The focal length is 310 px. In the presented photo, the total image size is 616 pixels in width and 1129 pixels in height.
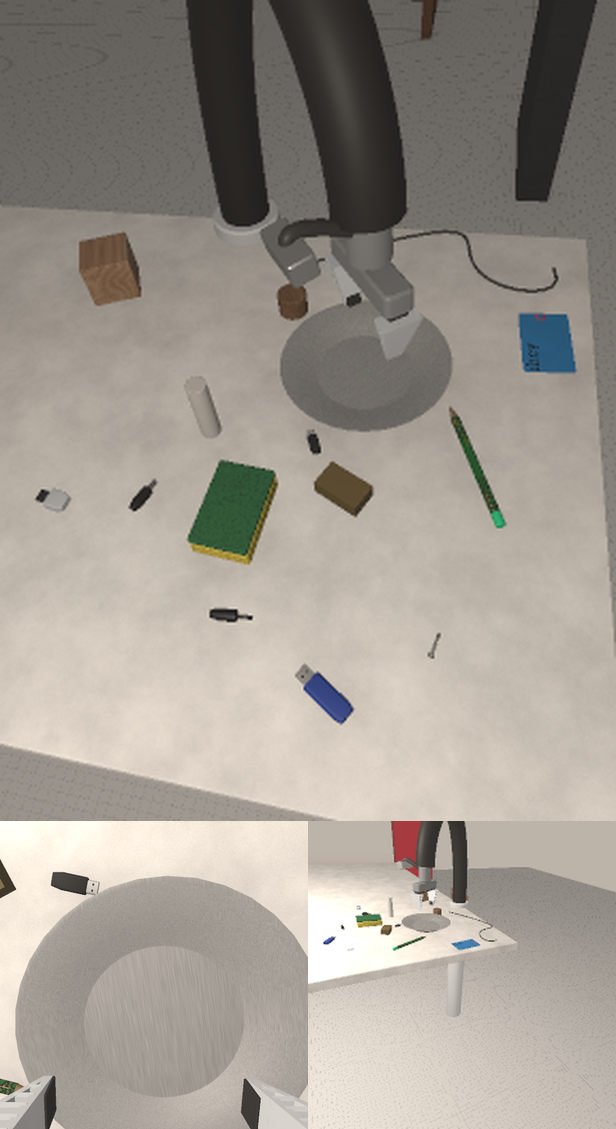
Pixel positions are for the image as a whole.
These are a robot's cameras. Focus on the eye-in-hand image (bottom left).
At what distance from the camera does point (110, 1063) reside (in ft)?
0.674

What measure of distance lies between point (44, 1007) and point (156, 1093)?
0.314ft

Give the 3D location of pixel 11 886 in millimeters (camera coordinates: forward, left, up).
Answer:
(179, 86, 54)

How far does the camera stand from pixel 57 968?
0.181 meters

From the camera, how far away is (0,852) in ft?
0.593

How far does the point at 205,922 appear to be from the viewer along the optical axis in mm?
183

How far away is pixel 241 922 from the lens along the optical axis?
180mm

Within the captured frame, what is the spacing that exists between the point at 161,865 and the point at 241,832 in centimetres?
5.0

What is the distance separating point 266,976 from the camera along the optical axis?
7.51 inches

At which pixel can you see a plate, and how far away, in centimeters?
(166, 1007), 20.0 centimeters

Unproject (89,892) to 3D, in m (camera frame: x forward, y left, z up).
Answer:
(0.184, 0.040, 0.050)

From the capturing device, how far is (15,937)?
191 mm

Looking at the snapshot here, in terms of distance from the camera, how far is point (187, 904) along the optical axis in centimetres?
17.7

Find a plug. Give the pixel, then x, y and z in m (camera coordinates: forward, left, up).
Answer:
[74,883], at (0.181, 0.048, 0.055)
